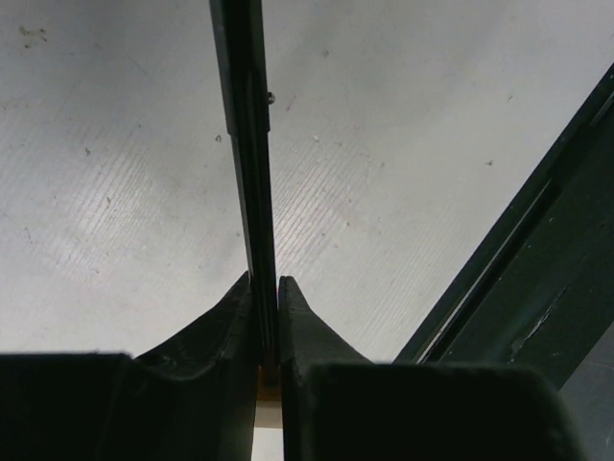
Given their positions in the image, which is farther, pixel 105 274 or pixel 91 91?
pixel 105 274

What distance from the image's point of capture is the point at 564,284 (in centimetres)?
37.7

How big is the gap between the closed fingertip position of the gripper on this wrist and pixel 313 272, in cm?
17.6

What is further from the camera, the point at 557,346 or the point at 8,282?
the point at 557,346

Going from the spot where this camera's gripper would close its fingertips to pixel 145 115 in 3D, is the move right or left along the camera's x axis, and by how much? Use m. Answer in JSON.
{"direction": "left", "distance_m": 0.094}

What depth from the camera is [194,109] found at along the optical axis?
27.6 centimetres

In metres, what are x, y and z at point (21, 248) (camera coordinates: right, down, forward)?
(-0.194, 0.012, 0.270)

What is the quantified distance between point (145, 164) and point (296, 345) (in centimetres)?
23.3

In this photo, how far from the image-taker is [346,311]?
0.338 m

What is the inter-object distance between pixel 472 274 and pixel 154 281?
258 millimetres

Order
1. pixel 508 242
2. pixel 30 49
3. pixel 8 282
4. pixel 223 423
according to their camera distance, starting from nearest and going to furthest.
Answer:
pixel 223 423 < pixel 30 49 < pixel 8 282 < pixel 508 242

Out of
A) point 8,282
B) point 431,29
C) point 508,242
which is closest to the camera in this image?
point 8,282

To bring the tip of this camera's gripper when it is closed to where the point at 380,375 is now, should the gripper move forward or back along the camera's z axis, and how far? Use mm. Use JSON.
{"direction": "back", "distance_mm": 116}

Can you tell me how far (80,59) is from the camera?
25.4cm

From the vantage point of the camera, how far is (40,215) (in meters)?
0.268

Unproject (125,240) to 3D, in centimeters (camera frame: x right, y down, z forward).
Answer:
(-12.8, 0.7, 28.5)

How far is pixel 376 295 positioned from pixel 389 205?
0.243 ft

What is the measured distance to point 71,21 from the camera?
0.814 feet

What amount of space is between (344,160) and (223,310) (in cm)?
22.2

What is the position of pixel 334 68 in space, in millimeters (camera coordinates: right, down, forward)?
(19, -113, 291)

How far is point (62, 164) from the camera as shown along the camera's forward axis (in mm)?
264

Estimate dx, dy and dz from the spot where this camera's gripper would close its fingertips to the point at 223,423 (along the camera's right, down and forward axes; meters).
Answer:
(0.000, 0.011, -0.086)

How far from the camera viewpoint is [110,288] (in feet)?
0.951

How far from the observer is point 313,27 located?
0.282m

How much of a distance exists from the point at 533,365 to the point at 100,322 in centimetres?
37.7

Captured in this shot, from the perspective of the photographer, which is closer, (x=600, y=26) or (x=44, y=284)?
(x=44, y=284)

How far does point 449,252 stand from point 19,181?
321 millimetres
